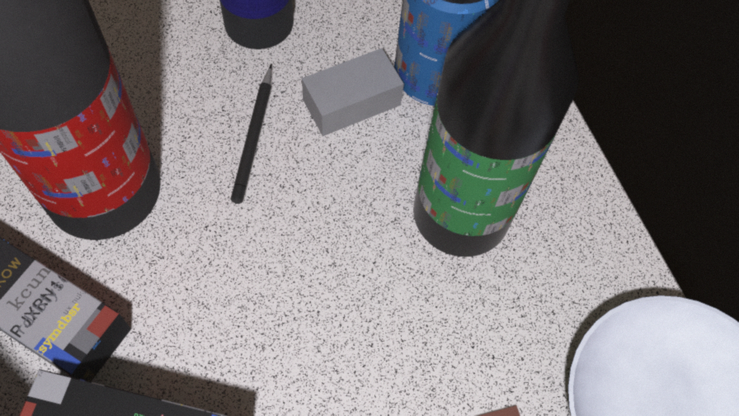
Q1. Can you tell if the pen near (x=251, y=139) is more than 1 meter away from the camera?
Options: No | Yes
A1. No

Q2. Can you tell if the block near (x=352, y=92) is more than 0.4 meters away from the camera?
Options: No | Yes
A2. Yes

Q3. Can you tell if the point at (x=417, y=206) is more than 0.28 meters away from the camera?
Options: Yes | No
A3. Yes

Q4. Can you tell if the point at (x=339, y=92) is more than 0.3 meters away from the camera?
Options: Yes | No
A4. Yes

